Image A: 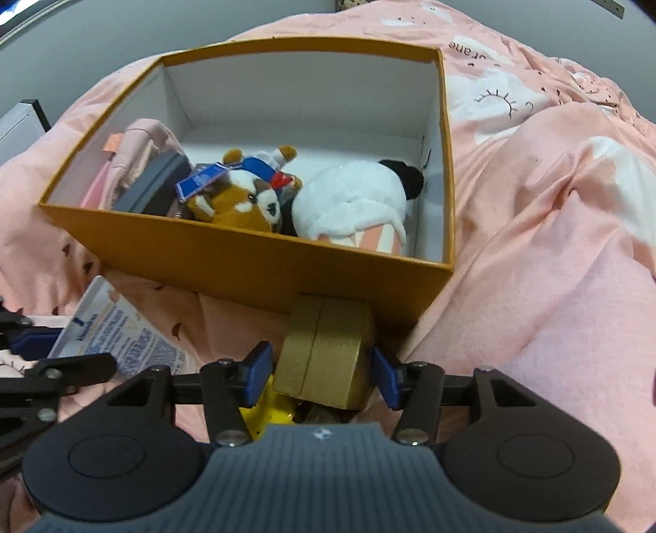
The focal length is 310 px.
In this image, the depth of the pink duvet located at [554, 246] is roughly 13.5 centimetres.
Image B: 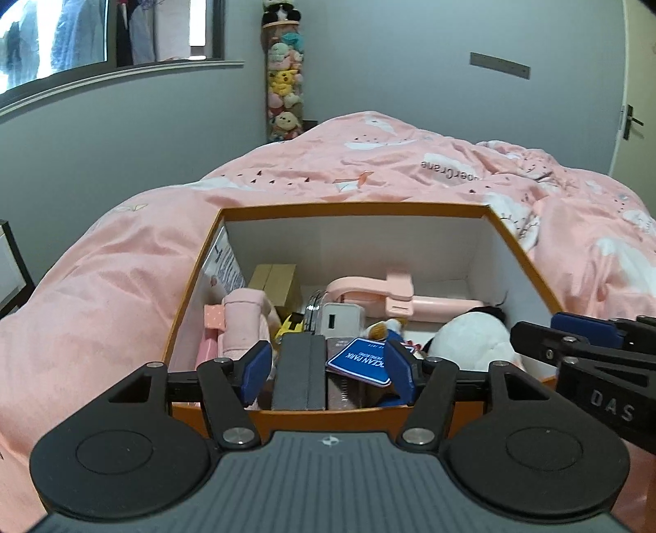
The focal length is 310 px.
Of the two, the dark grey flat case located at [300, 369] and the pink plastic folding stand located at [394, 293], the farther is the pink plastic folding stand.
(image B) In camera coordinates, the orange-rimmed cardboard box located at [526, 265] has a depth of 24.7 centimetres.
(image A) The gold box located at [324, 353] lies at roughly 16.0 centimetres from the camera.
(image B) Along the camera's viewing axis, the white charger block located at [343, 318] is 26.8 centimetres out.
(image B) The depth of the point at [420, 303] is 31.6 centimetres.
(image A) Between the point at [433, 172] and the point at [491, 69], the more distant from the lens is the point at [491, 69].
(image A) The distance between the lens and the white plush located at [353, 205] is 18.8 centimetres.
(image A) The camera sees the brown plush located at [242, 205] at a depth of 19.1 centimetres.
